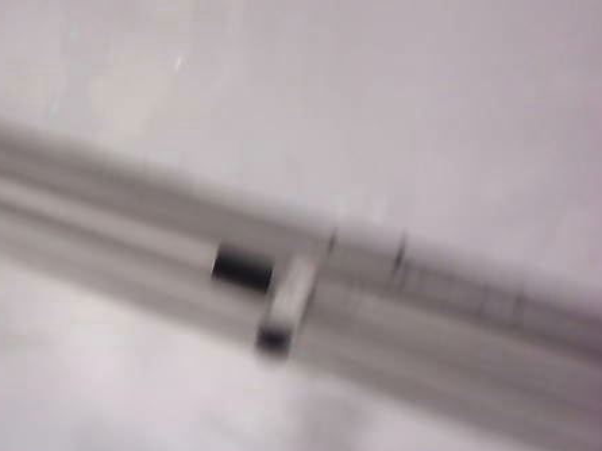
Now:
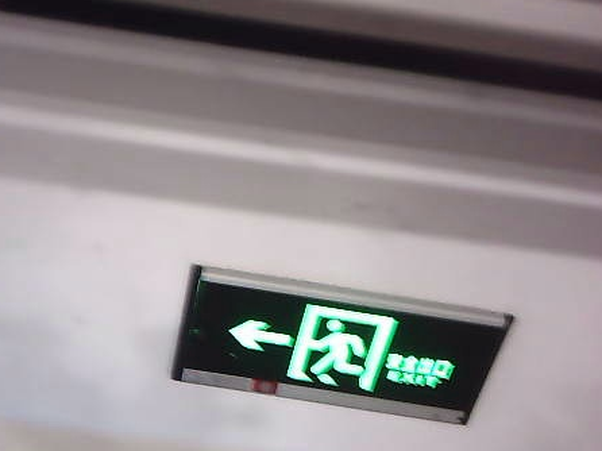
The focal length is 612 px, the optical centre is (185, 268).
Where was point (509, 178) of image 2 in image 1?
out of view
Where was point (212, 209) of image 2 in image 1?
[443, 418]
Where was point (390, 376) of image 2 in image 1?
out of view
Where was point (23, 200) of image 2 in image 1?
[263, 366]
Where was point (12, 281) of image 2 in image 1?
[237, 430]
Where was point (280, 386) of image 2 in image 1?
out of view
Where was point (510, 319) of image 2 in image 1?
out of view
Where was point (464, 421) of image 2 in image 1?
out of view
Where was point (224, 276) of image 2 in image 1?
out of view
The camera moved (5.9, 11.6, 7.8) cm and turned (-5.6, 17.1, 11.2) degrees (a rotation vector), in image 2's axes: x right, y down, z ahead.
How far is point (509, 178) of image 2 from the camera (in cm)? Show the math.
Match in image 1: out of view, so can't triangulate
Depth by eye ≈ 61.5 cm
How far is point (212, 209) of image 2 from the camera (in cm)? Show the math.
Match in image 1: (443, 418)
Lens distortion: small
Without the rotation = (443, 418) rotated by (5.6, -17.1, -11.2) degrees = (261, 316)
Shift in y = 316 - 209 = 107 px
Pixels from centre = 316 - 268 = 48 px
Depth = (focal length * move down - pixels from centre * move ahead) / shift = (612 * 11.6 - 48 * 7.8) / 107 = (7099.2 - 374.4) / 107 = 6724.8 / 107 = 62.8 cm
